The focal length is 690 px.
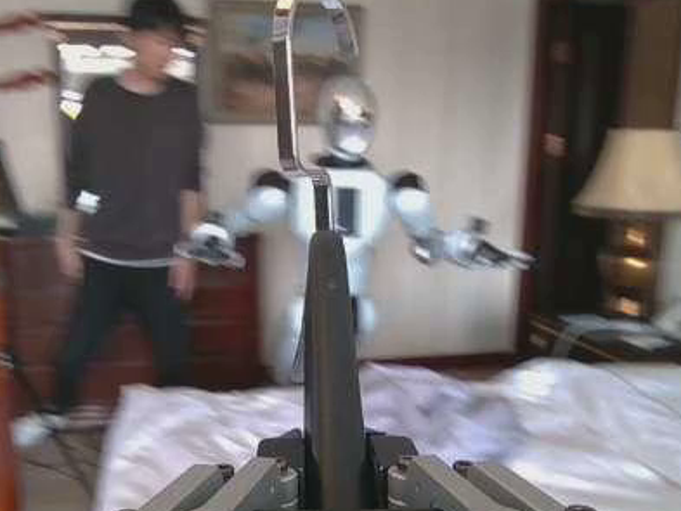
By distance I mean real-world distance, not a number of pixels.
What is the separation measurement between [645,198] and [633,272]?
30.0cm

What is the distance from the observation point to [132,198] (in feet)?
7.468

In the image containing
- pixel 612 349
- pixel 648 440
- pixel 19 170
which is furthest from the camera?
pixel 19 170

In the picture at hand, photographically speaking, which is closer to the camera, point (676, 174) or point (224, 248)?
point (224, 248)

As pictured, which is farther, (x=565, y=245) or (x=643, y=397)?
(x=565, y=245)

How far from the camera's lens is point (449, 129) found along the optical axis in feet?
12.703

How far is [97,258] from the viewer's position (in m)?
2.370

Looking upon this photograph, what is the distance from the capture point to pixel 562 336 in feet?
8.475

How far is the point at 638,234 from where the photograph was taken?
2.715 meters

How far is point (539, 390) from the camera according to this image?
190.5cm

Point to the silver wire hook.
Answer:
(286,82)

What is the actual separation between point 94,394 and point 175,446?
1865 millimetres

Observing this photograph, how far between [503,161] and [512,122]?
22.4 centimetres

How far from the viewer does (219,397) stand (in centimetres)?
171.8

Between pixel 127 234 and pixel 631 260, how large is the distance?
189.5cm

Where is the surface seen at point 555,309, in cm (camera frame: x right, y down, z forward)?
(124.6, 31.9, 404.4)

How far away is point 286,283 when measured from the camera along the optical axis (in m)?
3.729

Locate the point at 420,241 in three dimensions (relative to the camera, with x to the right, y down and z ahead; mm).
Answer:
(253, -41, 2211)
